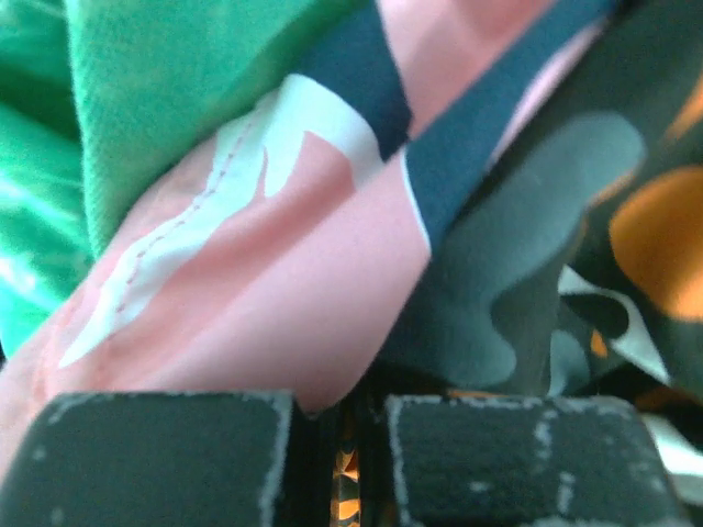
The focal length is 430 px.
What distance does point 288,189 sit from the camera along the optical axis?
0.288 feet

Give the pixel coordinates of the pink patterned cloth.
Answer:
[275, 318]

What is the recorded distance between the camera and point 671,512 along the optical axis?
0.029m

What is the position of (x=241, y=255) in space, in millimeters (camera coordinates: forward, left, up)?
(86, 23, 2)

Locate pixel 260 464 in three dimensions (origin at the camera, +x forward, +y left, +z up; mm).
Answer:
(33, 7, -15)

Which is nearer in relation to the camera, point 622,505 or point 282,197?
point 622,505

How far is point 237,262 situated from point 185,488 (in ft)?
0.195

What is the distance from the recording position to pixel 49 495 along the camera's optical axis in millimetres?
30

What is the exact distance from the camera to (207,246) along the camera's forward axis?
0.283 feet

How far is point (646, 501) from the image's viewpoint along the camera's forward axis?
0.029m

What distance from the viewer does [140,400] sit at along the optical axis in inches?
1.36

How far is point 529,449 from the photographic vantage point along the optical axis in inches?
1.24

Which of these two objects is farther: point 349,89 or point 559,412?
point 349,89

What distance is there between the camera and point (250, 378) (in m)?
0.077

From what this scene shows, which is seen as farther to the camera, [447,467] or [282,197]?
[282,197]
